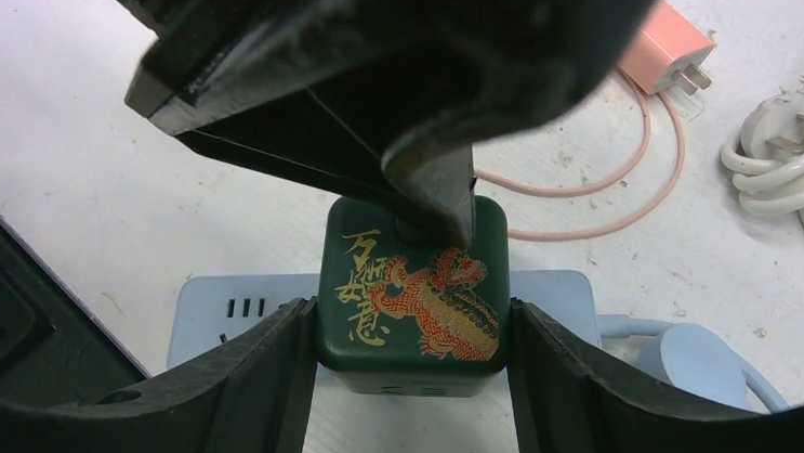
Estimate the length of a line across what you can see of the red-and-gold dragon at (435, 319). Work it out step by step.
Physical span ~ 2.6 cm
Edge pixels: (427, 266), (441, 357)
Apparent span = sqrt((441 - 427)**2 + (357 - 266)**2) = 92 px
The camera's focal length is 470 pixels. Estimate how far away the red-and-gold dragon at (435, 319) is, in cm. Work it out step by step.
Depth = focal length * physical span / apparent span = 470 * 2.6 / 92 = 13.3 cm
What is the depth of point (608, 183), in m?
0.246
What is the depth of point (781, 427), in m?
0.038
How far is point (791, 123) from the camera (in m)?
0.222
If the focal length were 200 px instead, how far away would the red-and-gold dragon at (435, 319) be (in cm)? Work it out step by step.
Depth = focal length * physical span / apparent span = 200 * 2.6 / 92 = 5.7 cm
